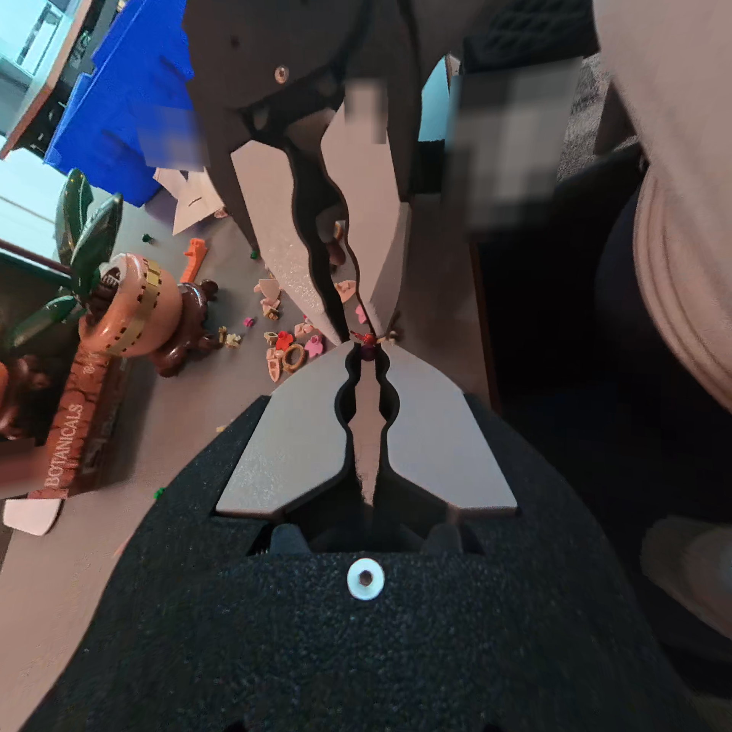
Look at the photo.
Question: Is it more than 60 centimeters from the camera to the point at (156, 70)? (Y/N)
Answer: N

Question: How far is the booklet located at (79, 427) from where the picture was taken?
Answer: around 26.3 centimeters

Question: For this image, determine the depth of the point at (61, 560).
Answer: around 29.6 centimeters

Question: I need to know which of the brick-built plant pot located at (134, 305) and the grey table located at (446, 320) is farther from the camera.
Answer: the brick-built plant pot

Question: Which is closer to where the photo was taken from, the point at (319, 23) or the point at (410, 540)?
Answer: the point at (319, 23)

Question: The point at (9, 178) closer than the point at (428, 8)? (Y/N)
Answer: N

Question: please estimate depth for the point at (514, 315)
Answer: around 27.3 centimeters

